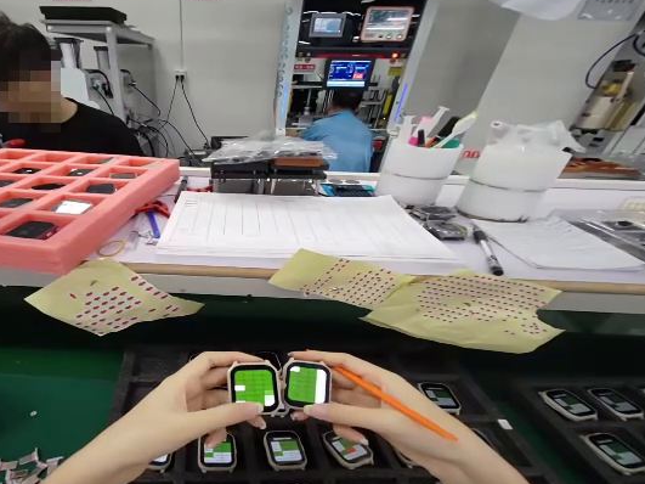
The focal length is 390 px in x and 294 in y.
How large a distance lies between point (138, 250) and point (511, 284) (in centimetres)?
36.1

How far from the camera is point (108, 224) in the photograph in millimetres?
372

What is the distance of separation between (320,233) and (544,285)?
0.709 ft

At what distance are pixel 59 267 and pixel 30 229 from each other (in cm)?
6.7

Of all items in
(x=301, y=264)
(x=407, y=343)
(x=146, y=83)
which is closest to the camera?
(x=301, y=264)

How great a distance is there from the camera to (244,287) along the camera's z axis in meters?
0.38

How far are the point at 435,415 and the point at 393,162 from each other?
43.6cm

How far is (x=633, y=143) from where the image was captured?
1.54m

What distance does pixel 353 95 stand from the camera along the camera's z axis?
8.124 ft

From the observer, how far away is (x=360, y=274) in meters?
0.39

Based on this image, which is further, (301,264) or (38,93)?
(38,93)

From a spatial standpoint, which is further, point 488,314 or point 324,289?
point 488,314

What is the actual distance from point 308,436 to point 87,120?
3.747ft

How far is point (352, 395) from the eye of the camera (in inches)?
12.60

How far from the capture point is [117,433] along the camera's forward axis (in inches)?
8.25

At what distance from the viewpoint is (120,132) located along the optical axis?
1049mm

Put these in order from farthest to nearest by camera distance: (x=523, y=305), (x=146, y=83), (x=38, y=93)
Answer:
(x=146, y=83), (x=38, y=93), (x=523, y=305)

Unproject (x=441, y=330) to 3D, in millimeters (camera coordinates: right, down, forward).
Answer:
(121, 127, 455)

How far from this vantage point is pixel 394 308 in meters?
0.42

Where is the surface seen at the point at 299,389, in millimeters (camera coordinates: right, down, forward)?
(-17, 152, 296)

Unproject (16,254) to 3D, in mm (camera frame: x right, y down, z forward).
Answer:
(-262, 12, 281)

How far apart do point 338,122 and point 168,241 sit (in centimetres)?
227.9

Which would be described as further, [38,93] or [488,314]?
[38,93]
